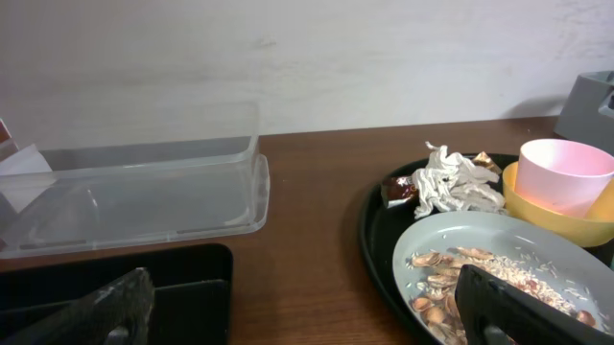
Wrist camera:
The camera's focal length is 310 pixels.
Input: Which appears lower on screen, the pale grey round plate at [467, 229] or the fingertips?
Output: In the image, the fingertips appear lower than the pale grey round plate at [467, 229].
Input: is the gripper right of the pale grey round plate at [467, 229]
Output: No.
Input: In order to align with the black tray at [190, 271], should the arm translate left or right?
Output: Left for the black tray at [190, 271].
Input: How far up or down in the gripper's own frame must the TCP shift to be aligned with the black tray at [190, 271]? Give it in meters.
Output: For the arm to point straight at the black tray at [190, 271], its up/down shift in the gripper's own frame is 0.150 m down.
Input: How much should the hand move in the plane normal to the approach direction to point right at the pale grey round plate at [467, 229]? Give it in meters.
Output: To center the pale grey round plate at [467, 229] on the tool axis, the gripper moves 0.178 m right and 0.135 m down.
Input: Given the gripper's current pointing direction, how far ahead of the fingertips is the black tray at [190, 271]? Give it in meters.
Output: Still 0.161 m.
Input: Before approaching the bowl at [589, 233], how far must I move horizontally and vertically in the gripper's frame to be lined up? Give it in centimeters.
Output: Aligning the claw with the bowl at [589, 233] in gripper coordinates takes 27.6 cm right and 11.4 cm down.
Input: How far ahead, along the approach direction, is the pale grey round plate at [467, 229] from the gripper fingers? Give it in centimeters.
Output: The pale grey round plate at [467, 229] is 21.2 cm ahead.
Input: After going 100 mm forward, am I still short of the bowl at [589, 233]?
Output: Yes.
